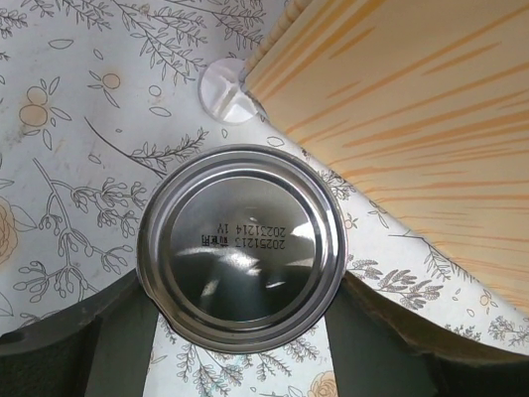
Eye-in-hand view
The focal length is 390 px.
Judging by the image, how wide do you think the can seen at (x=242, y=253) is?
6.3 cm.
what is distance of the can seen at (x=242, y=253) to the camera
11.7 cm.
